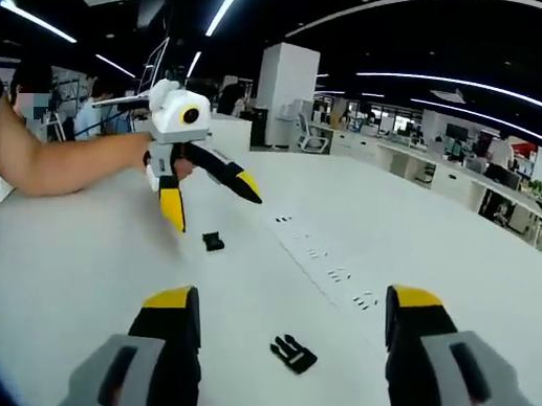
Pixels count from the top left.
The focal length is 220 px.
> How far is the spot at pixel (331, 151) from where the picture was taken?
2.91 metres
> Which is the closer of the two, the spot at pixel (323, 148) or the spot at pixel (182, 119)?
The spot at pixel (182, 119)
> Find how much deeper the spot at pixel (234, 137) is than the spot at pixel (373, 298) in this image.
1.92 metres
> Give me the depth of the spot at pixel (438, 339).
0.05 metres
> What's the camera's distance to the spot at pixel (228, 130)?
2.06 metres
